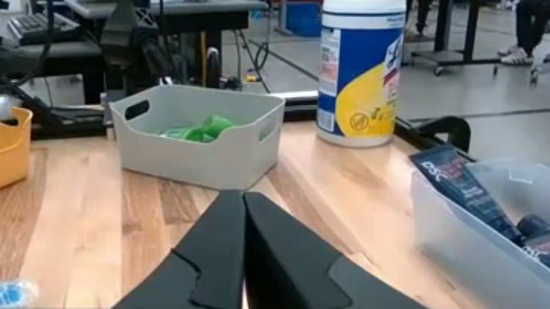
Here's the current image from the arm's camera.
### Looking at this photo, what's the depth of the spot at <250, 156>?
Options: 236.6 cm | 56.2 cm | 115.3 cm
56.2 cm

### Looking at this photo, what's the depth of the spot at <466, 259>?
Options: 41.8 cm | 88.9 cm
41.8 cm

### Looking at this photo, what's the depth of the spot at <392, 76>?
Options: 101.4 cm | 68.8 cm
68.8 cm

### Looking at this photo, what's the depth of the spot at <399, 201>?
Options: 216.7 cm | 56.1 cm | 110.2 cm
56.1 cm

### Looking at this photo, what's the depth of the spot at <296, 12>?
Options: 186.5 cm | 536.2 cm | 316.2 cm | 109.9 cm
536.2 cm

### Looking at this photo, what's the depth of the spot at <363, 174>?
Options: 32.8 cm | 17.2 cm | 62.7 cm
62.7 cm

